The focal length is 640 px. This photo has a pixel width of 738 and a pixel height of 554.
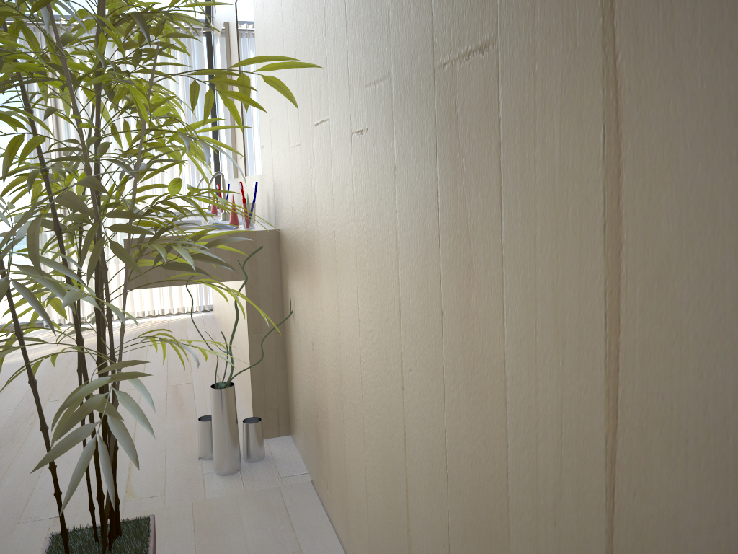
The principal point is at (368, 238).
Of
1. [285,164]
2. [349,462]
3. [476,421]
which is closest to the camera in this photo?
[476,421]

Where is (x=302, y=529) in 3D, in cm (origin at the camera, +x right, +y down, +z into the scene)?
(-18, 79, 174)

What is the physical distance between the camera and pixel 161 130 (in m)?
1.14

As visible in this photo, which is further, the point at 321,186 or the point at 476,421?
the point at 321,186

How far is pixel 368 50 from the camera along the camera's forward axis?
1179 millimetres

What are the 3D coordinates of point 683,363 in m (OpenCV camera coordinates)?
(0.24, 0.10, 0.49)

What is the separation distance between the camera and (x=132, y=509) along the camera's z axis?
1.88m

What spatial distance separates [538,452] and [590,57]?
0.42 metres

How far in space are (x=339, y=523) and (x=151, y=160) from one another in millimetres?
1073

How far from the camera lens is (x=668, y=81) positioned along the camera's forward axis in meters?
0.48

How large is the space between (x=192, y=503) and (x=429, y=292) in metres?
1.33

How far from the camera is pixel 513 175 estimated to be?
2.33 feet

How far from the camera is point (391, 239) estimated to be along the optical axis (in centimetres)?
112

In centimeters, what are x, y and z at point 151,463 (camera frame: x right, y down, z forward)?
(-75, 77, 220)

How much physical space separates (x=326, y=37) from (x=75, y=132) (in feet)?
11.5

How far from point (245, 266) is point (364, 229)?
1.11 metres

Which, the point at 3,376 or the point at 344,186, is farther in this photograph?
the point at 3,376

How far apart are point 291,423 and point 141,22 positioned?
5.48 feet

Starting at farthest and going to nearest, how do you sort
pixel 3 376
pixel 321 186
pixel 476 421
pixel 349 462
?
1. pixel 3 376
2. pixel 321 186
3. pixel 349 462
4. pixel 476 421

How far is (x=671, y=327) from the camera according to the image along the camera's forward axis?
19.6 inches

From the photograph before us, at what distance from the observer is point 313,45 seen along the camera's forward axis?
1.60 metres

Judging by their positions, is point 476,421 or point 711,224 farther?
point 476,421

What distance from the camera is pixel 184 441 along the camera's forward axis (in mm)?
2378
